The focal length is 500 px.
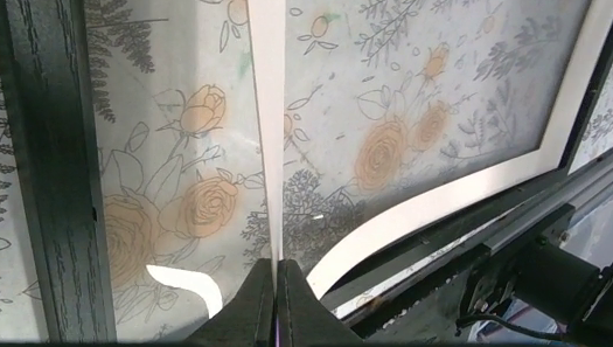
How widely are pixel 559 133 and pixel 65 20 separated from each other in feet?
1.311

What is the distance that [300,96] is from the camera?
205 mm

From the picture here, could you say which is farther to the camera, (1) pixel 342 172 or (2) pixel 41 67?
(1) pixel 342 172

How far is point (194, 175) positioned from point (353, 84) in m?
0.085

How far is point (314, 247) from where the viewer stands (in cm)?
25.4

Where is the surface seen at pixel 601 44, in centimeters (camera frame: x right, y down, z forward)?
(22.7, -9.8, 40.0)

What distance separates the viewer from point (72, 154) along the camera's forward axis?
13.6 cm

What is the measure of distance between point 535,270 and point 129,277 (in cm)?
40.7

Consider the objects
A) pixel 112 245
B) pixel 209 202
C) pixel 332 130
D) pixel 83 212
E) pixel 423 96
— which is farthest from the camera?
pixel 423 96

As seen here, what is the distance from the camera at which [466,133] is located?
0.321 meters

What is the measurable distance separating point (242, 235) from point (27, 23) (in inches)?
4.73

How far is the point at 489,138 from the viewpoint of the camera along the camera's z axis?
348 mm

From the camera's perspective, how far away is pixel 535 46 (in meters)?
0.337

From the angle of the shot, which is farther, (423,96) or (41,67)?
(423,96)

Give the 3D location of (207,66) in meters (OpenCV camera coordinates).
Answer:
(-0.033, -0.036, 0.168)

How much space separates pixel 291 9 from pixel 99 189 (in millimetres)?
92

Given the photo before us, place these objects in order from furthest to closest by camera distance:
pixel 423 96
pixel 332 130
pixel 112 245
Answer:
pixel 423 96, pixel 332 130, pixel 112 245

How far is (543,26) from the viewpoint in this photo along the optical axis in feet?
1.097

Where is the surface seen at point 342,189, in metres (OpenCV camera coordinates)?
(0.018, 0.008, 0.252)

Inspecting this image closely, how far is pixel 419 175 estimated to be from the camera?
30.2 cm

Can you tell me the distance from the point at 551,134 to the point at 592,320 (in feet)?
0.527

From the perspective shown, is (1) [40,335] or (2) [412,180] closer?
(1) [40,335]

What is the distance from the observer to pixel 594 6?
37.5 cm
